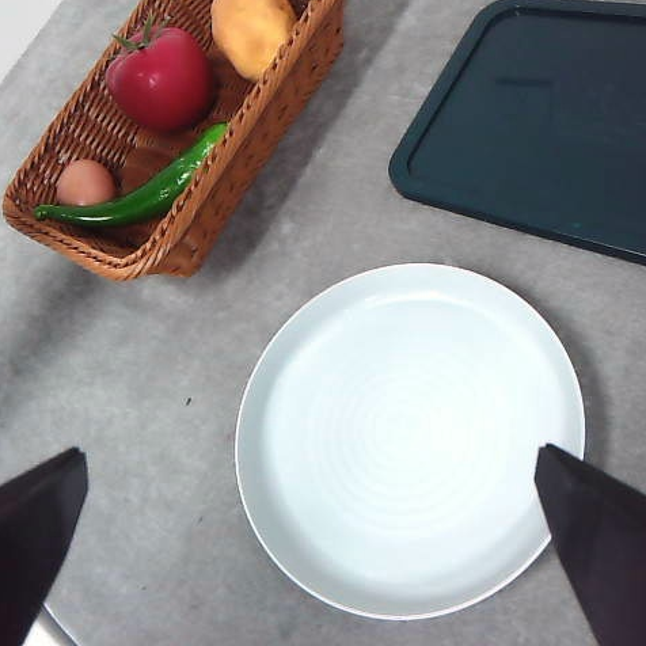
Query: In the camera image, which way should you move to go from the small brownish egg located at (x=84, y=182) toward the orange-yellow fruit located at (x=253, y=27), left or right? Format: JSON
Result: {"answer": "right"}
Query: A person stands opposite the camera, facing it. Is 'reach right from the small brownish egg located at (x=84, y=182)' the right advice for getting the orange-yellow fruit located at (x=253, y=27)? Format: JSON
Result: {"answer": "no"}
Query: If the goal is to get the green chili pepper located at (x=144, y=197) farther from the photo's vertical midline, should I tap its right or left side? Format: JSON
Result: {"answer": "right"}
